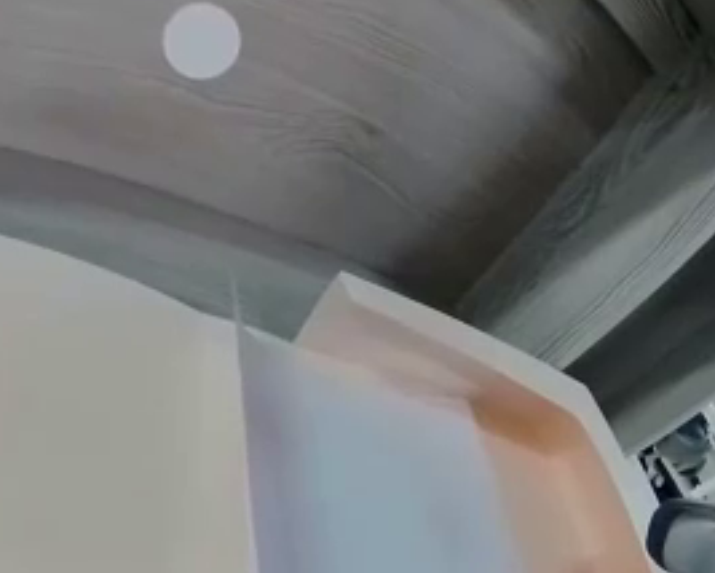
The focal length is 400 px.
Prompt: What's the distance from my viewpoint to the spot at pixel column 65, row 295?
Response: 0.162 m

Prompt: Camera distance of the spot at pixel column 202, row 496?
Response: 0.136 m

Prompt: Estimate the real-world distance between the spot at pixel column 162, row 210 and the spot at pixel column 202, row 496.
Response: 0.217 m

Prompt: Which is the more distant of the spot at pixel column 162, row 210 and the spot at pixel column 590, row 161?
Response: the spot at pixel column 590, row 161

Prompt: Based on this photo, what's the distance between the spot at pixel column 435, row 175 and the spot at pixel column 627, row 360?
Response: 0.349 m

Prompt: Verify: the spot at pixel column 627, row 360 has smaller depth from the camera than the spot at pixel column 552, row 346. Yes or no?
Response: no

Prompt: Give me the direct distance from the spot at pixel column 590, row 161 to the spot at pixel column 552, row 346.
Response: 0.160 m

Prompt: How much distance separates the camera from the spot at pixel column 435, row 175?
Response: 0.347 m

